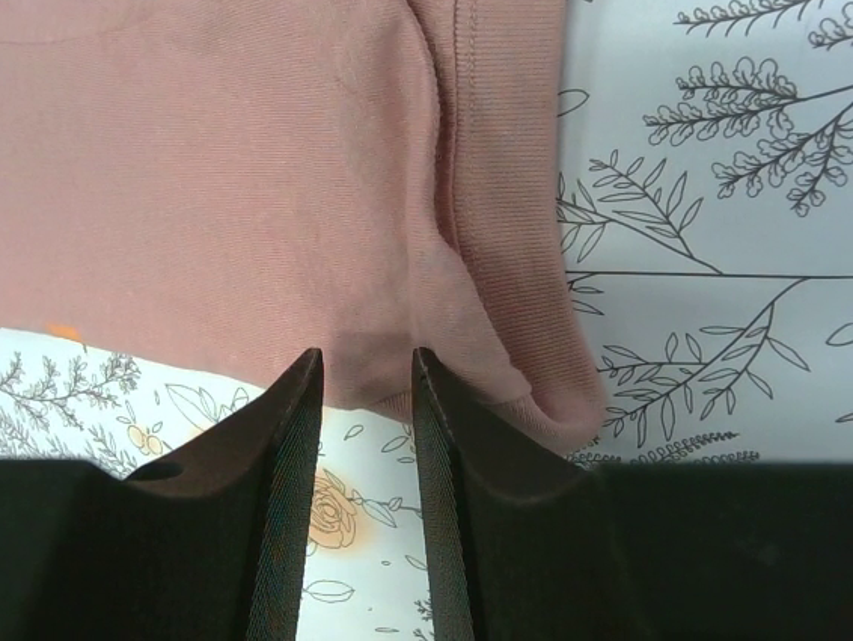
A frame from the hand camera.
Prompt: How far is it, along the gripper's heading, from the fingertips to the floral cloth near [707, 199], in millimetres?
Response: ~7 millimetres.

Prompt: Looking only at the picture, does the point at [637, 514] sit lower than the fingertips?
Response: Yes.

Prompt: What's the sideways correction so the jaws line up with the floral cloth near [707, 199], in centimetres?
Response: Right: 7 centimetres.

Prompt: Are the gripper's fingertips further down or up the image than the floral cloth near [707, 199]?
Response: Down.

